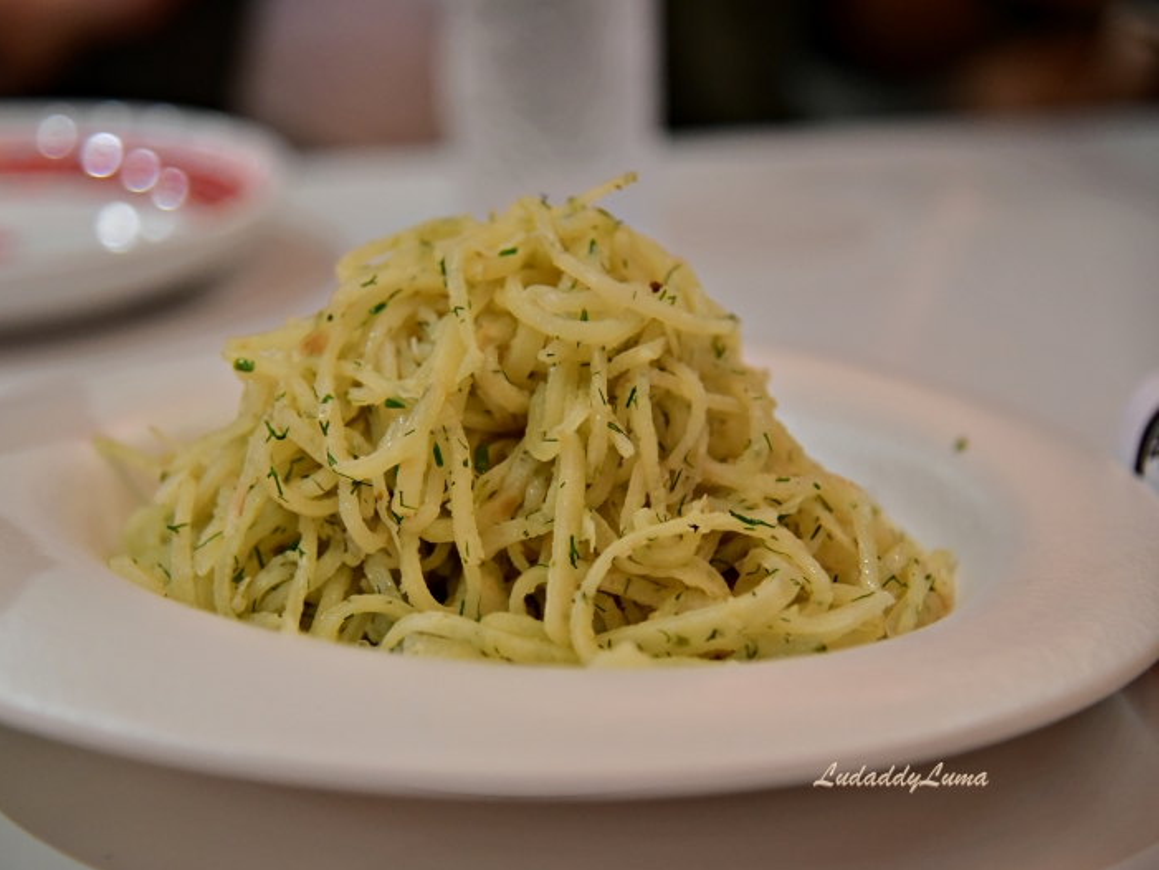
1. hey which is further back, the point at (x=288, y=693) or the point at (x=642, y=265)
the point at (x=642, y=265)
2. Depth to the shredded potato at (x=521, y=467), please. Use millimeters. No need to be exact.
~333 mm
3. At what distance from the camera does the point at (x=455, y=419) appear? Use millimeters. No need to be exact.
~329 mm
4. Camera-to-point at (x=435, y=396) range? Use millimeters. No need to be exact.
~324 mm
